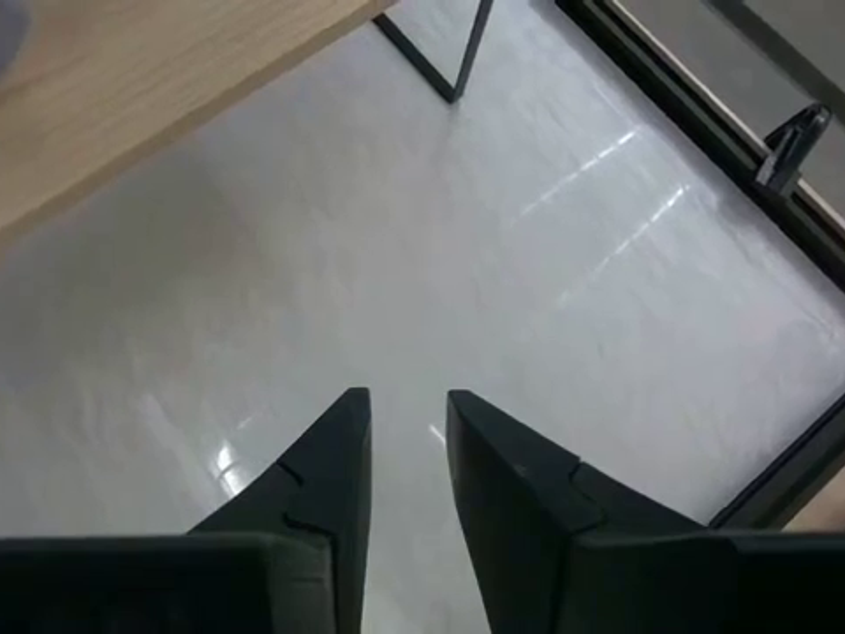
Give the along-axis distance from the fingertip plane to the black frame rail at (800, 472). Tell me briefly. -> About 193 millimetres, forward only.
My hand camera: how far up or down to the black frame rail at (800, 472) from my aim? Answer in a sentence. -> Jog 154 millimetres down.
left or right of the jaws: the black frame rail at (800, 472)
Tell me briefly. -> right
